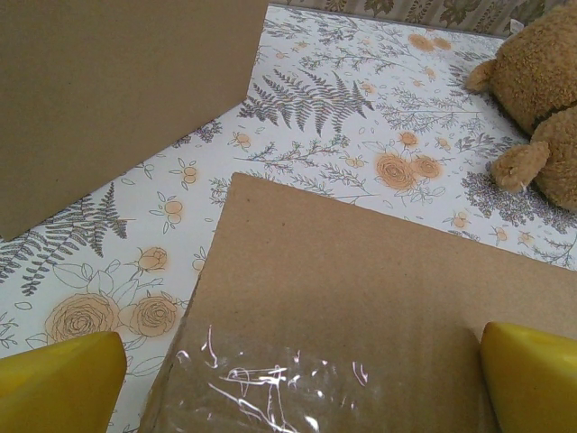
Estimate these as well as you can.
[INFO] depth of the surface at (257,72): 37.7 centimetres
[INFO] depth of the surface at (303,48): 42.3 centimetres
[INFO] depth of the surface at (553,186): 36.1 centimetres
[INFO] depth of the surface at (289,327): 7.9 centimetres
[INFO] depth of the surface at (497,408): 8.6 centimetres
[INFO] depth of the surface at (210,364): 7.2 centimetres
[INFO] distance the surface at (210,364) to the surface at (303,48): 42.3 centimetres
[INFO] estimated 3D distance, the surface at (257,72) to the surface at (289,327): 35.0 centimetres
